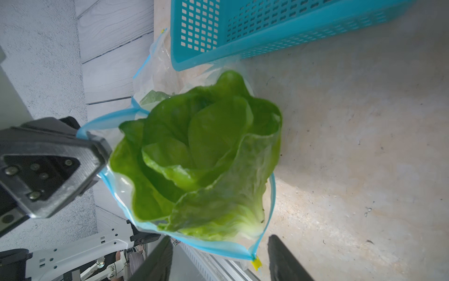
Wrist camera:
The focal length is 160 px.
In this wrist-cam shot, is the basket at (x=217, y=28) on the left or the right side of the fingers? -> Left.
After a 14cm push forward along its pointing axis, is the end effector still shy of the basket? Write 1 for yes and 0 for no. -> 1
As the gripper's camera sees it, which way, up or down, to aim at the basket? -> Up.
